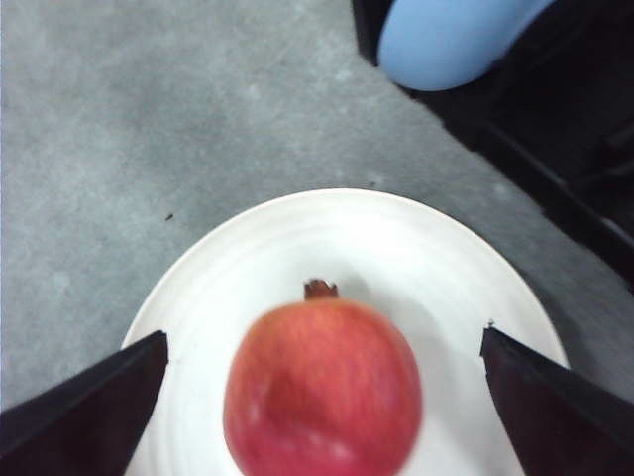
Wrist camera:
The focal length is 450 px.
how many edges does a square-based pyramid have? 8 edges
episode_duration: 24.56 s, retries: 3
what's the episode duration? The episode duration is 24.56 s.
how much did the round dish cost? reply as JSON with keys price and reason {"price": null, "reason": "can't tell the price from a photo"}
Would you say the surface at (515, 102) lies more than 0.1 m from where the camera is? Yep
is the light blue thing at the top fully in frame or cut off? cut off by the top edge
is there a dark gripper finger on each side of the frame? yes, one on each side
